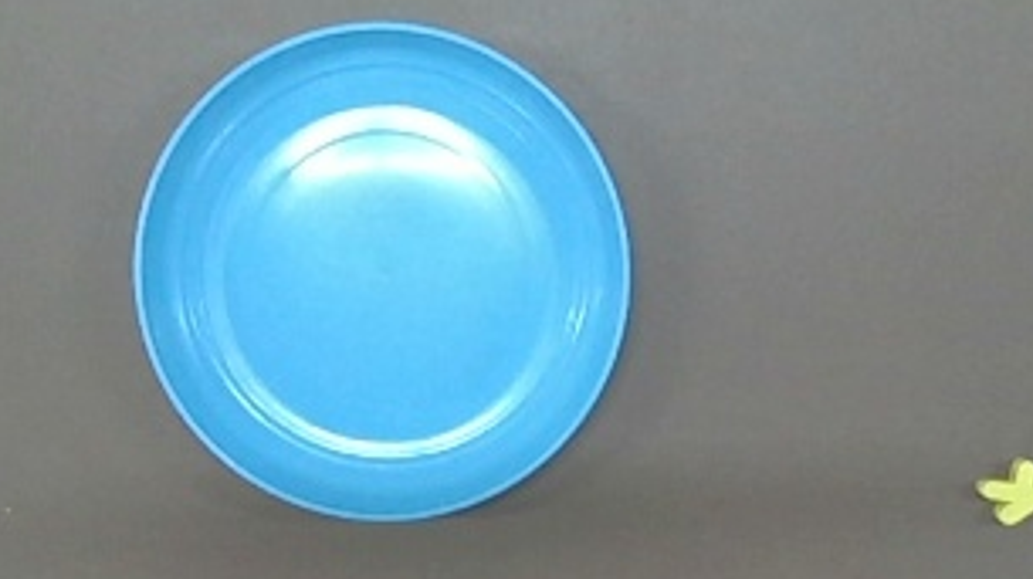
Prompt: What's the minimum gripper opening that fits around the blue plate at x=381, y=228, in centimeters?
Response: 19.6

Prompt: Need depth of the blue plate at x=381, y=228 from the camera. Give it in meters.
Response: 0.536

